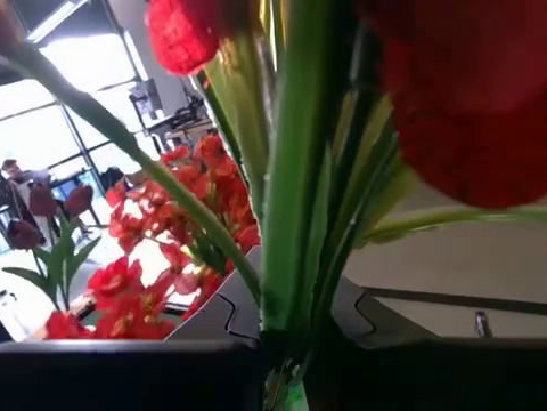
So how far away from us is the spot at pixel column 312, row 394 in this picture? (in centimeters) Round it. Roughly 8 centimeters from the viewpoint.
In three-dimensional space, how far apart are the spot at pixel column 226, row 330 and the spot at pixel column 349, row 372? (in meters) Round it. Looks like 0.02 meters.
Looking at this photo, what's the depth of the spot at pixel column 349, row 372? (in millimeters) Somewhere near 59 millimeters.
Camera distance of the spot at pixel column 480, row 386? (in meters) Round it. Depth: 0.04 meters.
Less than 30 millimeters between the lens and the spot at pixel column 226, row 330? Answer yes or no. no
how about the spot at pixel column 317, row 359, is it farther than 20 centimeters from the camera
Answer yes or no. no
